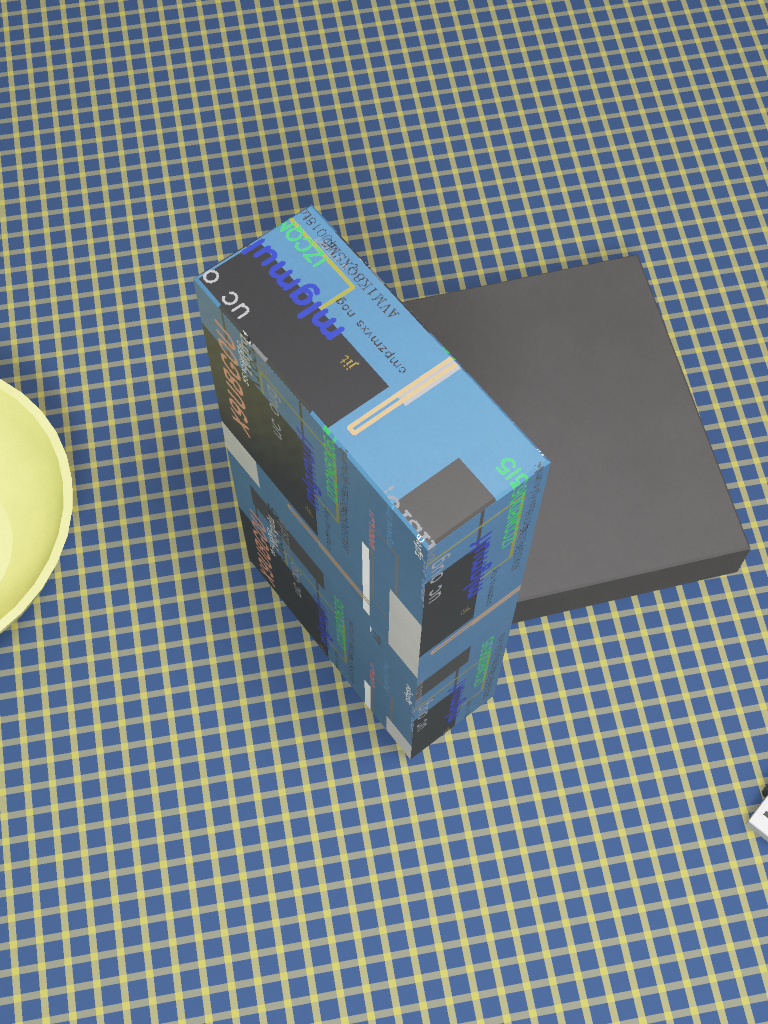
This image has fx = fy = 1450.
Please report the distance between the lens and the spot at (537, 595). Round it.
48 centimetres.
Which of the two, the spot at (393, 614) or the box @ (597, 432), is further from the camera?
The box @ (597, 432).
Work out how far the spot at (399, 377) is from the camera's viewpoint. Round it.
34 centimetres.
How far away does the spot at (626, 912) sit from the point where this was shot? Round it.
46 centimetres.
Depth to the spot at (435, 314), please. Round it.
53 centimetres.
How far does the camera sit from the spot at (653, 529)? Round it.
49 centimetres.
Can you tell how far the spot at (232, 496) is from the camera? Round it.
52 centimetres.
